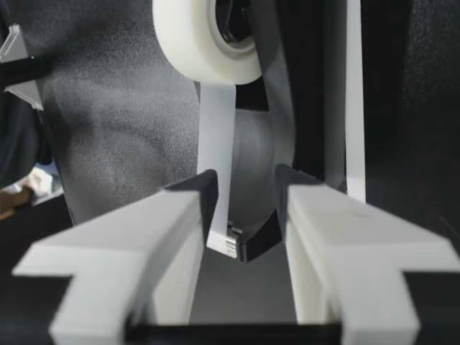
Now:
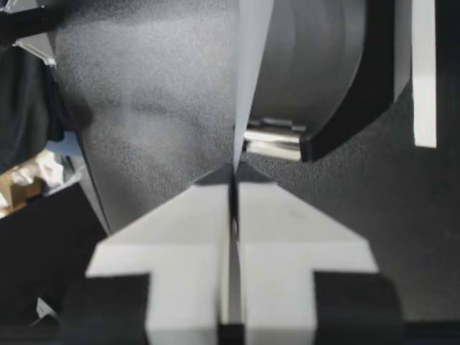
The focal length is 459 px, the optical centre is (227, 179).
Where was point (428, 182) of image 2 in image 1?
hidden
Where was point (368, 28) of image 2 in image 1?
[298, 150]
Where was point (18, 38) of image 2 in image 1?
[7, 85]
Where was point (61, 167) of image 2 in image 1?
[50, 177]
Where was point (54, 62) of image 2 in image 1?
[40, 107]
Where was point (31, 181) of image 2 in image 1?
[19, 189]
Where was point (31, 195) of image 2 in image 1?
[19, 203]
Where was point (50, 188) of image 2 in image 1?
[38, 197]
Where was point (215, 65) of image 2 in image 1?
[184, 136]
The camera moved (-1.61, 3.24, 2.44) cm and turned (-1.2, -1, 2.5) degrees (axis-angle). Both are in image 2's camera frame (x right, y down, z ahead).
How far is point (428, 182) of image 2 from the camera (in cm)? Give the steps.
In image 1: hidden, so can't triangulate
Estimated depth ≈ 19.5 cm
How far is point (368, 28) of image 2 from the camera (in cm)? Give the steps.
In image 1: (298, 150)
Lens distortion: small
With the camera's turn undone = (298, 150) rotated by (1.2, 1, -2.5) degrees = (305, 137)
Parallax in y = 137 - 28 = 109 px
Pixels from centre = 137 - 179 = -42 px
Depth = (focal length * move down - pixels from centre * move ahead) / parallax = (459 * 3.24 - (-42) * 2.44) / 109 = (1487.16 - (-102.48)) / 109 = 1589.64 / 109 = 14.6 cm
